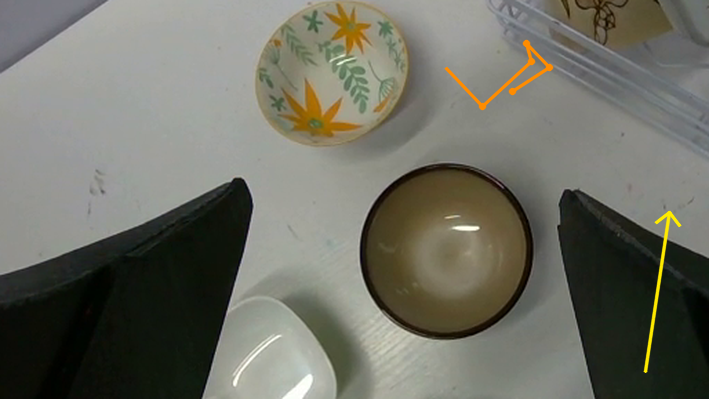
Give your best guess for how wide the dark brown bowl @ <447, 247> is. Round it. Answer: 0.11 m wide.
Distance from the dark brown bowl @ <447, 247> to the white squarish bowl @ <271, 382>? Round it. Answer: Straight line: 0.16 m.
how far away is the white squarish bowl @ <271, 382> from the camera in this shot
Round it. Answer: About 0.39 m from the camera.
